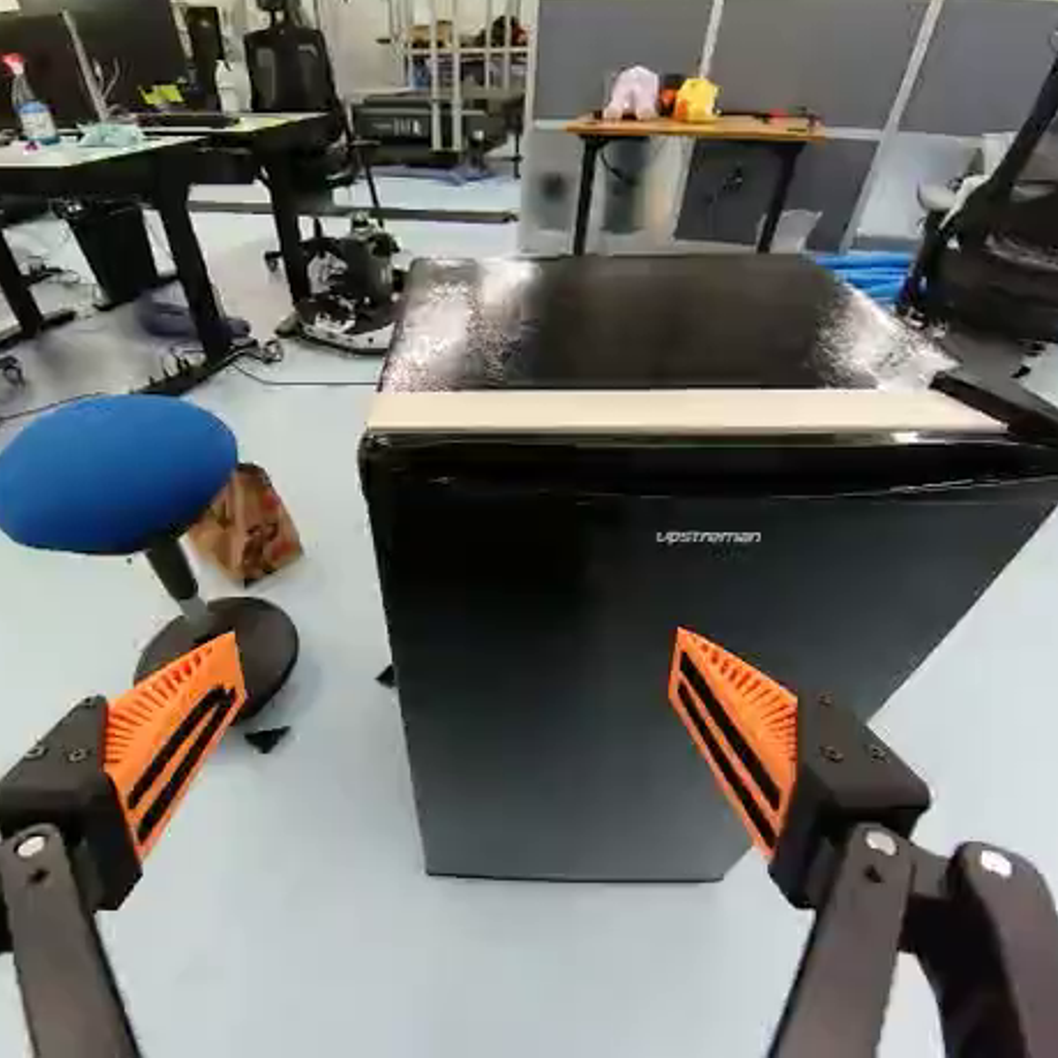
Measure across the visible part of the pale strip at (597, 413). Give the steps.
Actual span: about 41.8 cm
Endpoints: (369, 413), (983, 413)
Span in the image = 983 - 369 = 614 px
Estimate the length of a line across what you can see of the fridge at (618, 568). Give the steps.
Actual span: about 45.2 cm
Endpoints: (379, 568), (1003, 568)
Span in the image = 1003 - 379 = 624 px
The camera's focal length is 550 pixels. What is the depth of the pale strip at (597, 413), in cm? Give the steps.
Depth = focal length * actual span / span in the image = 550 * 41.8 / 614 = 37.4 cm
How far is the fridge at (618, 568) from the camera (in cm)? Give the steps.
Depth = focal length * actual span / span in the image = 550 * 45.2 / 624 = 39.8 cm
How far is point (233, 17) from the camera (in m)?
5.376
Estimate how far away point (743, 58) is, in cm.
232.1
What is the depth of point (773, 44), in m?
2.266
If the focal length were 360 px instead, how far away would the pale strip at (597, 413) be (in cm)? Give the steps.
Depth = focal length * actual span / span in the image = 360 * 41.8 / 614 = 24.5 cm
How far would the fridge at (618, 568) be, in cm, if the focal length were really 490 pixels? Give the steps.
Depth = focal length * actual span / span in the image = 490 * 45.2 / 624 = 35.5 cm
